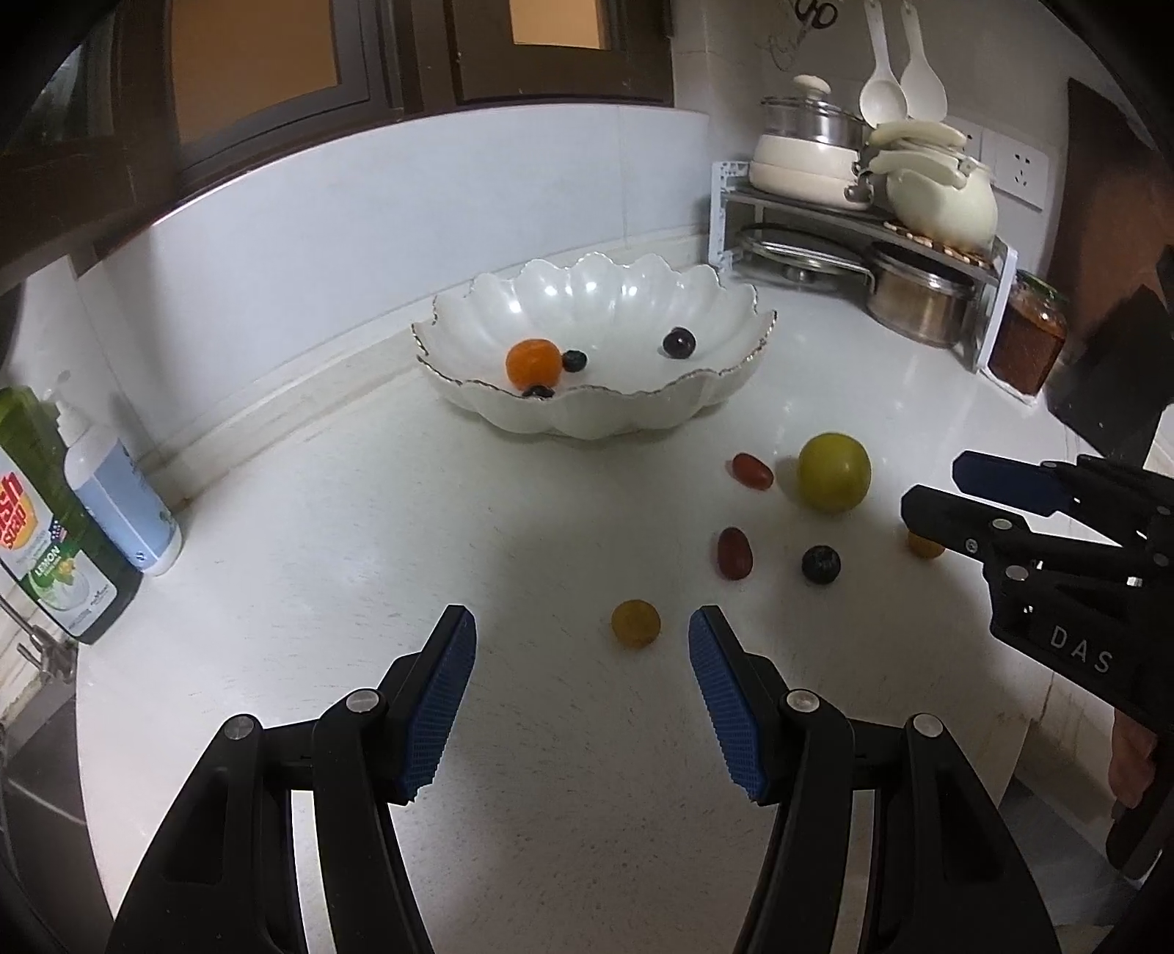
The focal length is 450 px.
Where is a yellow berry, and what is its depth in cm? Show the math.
Position in the image: (635, 622)
Edge pixels: (624, 601), (647, 646)
Size in pixels = √((647 - 624)² + (646 - 601)²) = 51 px
Actual size ≈ 2.3 cm
Depth = focal length × actual size / size in pixels = 450 × 2.3 / 51 = 20.3 cm
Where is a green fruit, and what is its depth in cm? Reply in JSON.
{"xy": [835, 472], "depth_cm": 22.8}
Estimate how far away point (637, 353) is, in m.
0.386
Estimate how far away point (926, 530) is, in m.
0.127
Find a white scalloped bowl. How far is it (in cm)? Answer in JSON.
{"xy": [595, 419], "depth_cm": 25.9}
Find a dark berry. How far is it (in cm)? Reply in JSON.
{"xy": [820, 563], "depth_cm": 21.3}
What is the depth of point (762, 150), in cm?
41.9
